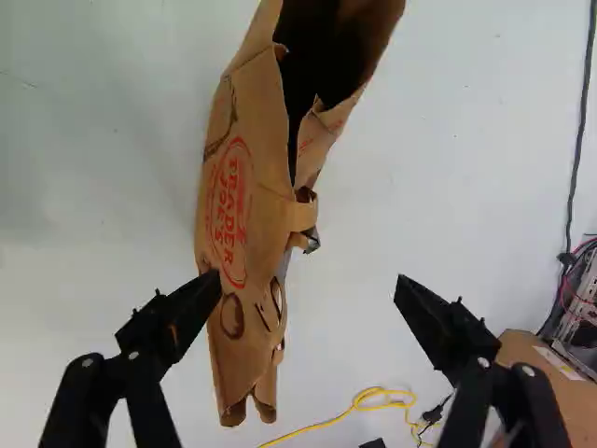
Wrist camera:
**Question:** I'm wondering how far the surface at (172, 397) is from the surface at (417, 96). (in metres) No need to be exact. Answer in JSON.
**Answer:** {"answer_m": 1.03}

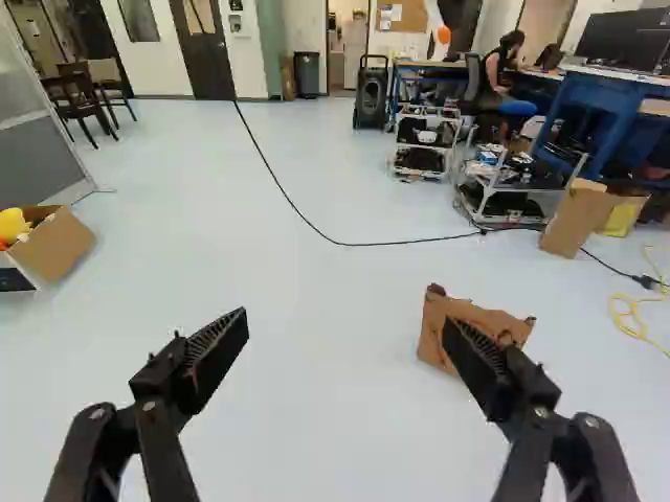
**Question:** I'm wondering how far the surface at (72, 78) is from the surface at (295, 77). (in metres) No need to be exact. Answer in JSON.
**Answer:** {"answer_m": 4.44}

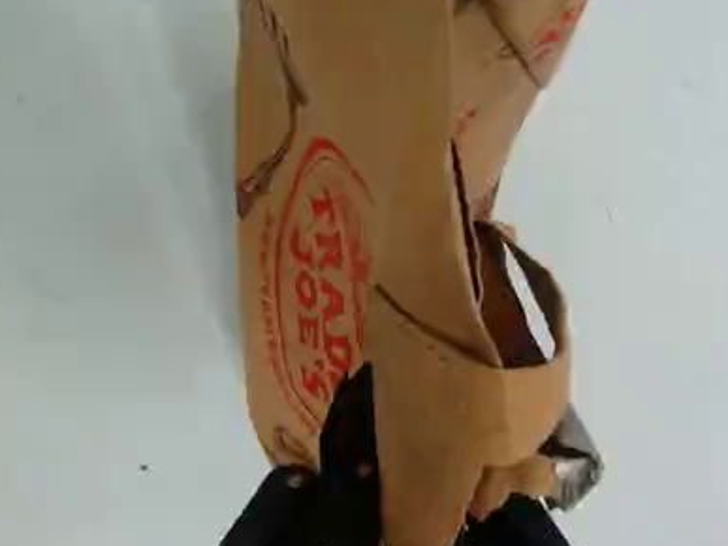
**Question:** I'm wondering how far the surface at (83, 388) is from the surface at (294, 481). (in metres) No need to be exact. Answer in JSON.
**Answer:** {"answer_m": 0.44}

